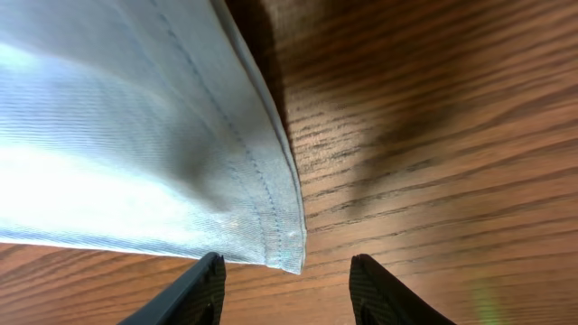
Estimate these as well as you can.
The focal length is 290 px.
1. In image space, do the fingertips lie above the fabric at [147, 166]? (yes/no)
No
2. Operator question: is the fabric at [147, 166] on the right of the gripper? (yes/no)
No
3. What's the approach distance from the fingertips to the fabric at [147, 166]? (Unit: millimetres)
~9 mm
